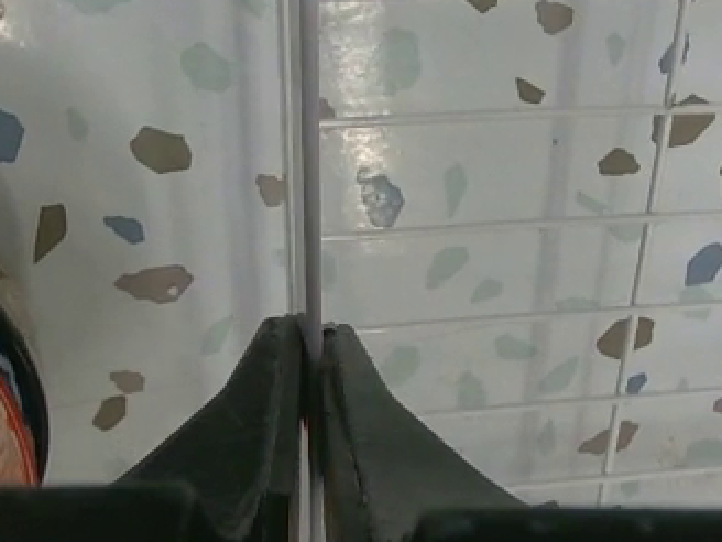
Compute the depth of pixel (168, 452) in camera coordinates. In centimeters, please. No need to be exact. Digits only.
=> 9
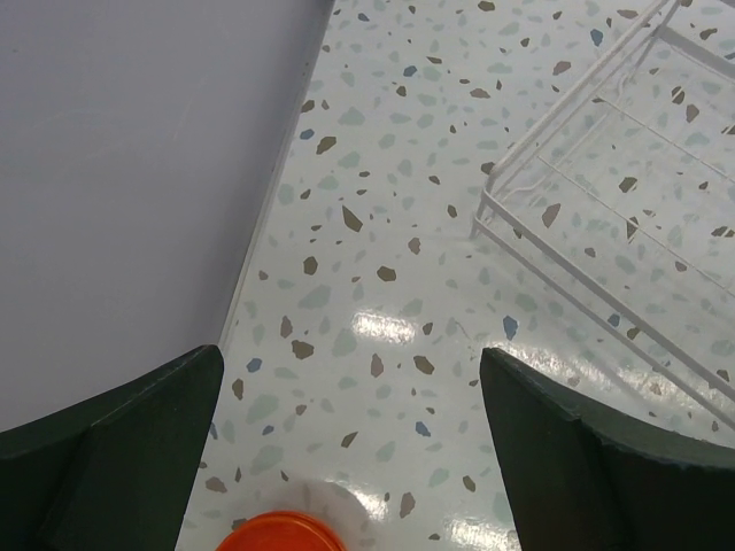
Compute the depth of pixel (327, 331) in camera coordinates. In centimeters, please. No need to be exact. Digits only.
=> 42
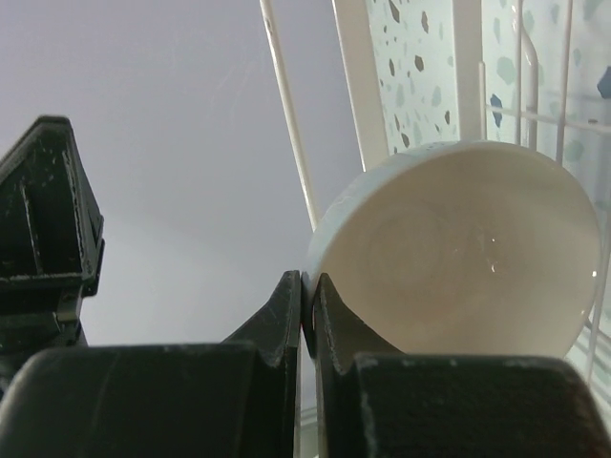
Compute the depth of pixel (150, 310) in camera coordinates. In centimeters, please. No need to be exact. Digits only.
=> 60
